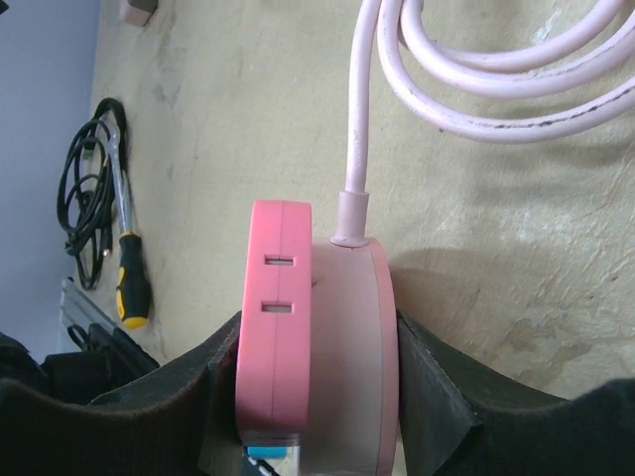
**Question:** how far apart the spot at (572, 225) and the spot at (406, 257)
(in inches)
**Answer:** approx. 2.8 inches

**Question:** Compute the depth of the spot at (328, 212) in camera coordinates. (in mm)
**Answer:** approx. 237 millimeters

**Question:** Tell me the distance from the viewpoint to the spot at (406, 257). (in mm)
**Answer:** approx. 196 millimeters

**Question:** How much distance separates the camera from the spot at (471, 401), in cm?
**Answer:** approx. 6.9 centimeters

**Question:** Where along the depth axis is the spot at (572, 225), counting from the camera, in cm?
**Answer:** approx. 14.4 centimeters

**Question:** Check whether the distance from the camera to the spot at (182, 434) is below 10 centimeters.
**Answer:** yep

